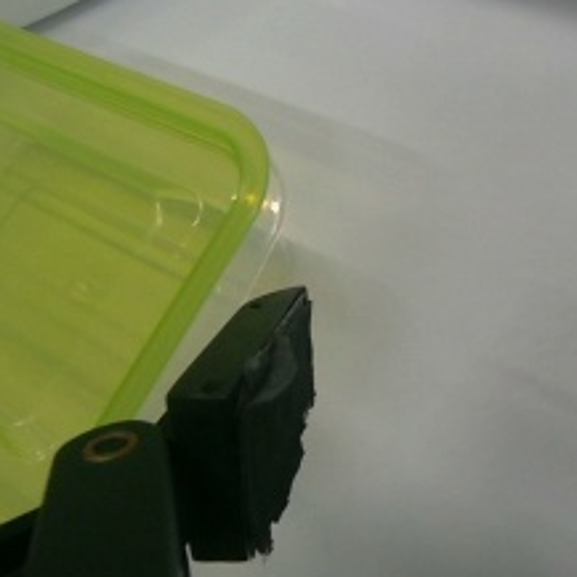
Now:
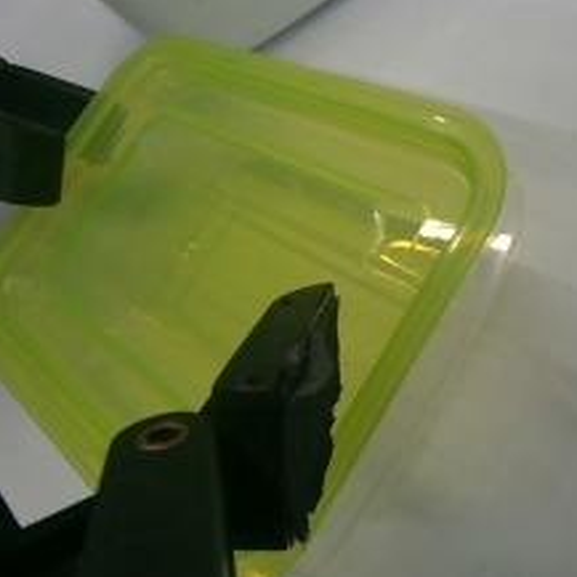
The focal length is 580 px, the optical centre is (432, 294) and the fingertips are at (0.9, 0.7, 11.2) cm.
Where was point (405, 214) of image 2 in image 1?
[181, 197]
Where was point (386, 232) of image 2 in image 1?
[165, 214]
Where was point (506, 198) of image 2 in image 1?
[270, 182]
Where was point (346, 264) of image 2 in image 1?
[132, 243]
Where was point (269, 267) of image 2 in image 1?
[60, 249]
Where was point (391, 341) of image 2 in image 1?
[167, 311]
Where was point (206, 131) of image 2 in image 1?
out of view
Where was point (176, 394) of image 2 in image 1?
out of view
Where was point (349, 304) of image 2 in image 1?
[130, 279]
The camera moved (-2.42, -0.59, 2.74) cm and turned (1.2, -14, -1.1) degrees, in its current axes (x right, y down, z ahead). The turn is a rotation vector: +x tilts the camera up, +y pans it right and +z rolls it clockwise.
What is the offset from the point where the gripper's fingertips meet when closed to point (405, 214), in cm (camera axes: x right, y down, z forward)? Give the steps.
Match in image 1: (181, 197)
Lens distortion: small
Corrected for the turn = (181, 197) rotated by (-1.2, 14, 1.1) degrees = (338, 213)
Shift in x = 338 − 405 = -67 px
Pixels from centre = 338 − 432 = -94 px
Depth = (focal length × move right − pixels from centre × move ahead) ÷ shift = (580 × (-2.42) − (-94) × 2.74) ÷ (-67) = (-1403.6 − (-257.56)) ÷ (-67) = -1146.04 ÷ (-67) = 17.1 cm
Right of the camera = (x − centre x) × depth ÷ focal length = (405 − 432) × 17.1 ÷ 580 = -0.8 cm
Down from the camera = (y − centre y) × depth ÷ focal length = (214 − 294) × 17.1 ÷ 580 = -2.4 cm
Offset = (right, down, depth) − fingertips = (-0.8, -2.4, 17.1) − (0.9, 0.7, 11.2) = (-1.7, -3.1, 5.9) cm
Would closing now pinch that exact spot? no
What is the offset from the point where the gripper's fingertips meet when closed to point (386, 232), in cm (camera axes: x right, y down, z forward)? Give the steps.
Match in image 1: (165, 214)
Lens distortion: small
Corrected for the turn = (165, 214) rotated by (-1.2, 14, 1.1) degrees = (324, 229)
Shift in x = 324 − 386 = -62 px
Pixels from centre = 324 − 432 = -108 px
Depth = (focal length × move right − pixels from centre × move ahead) ÷ shift = (580 × (-2.42) − (-108) × 2.74) ÷ (-62) = (-1403.6 − (-295.92)) ÷ (-62) = -1107.68 ÷ (-62) = 17.9 cm
Right of the camera = (x − centre x) × depth ÷ focal length = (386 − 432) × 17.9 ÷ 580 = -1.4 cm
Down from the camera = (y − centre y) × depth ÷ focal length = (232 − 294) × 17.9 ÷ 580 = -1.9 cm
Offset = (right, down, depth) − fingertips = (-1.4, -1.9, 17.9) − (0.9, 0.7, 11.2) = (-2.3, -2.6, 6.7) cm
Would closing now pinch that exact spot? no
